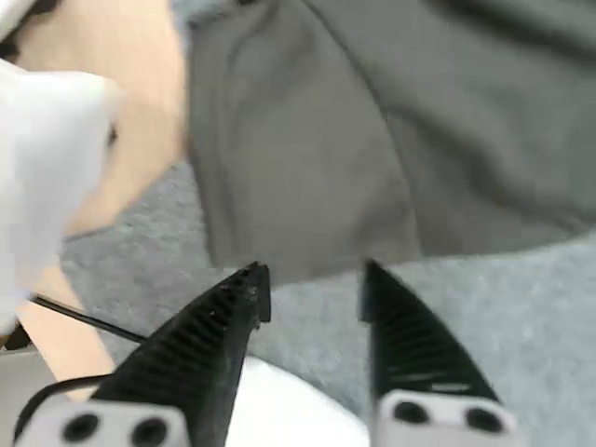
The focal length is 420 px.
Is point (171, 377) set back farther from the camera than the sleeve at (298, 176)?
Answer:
Nope.
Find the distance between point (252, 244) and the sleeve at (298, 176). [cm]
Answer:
Around 4.3cm.
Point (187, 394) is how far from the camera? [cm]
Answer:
Around 8.3cm.
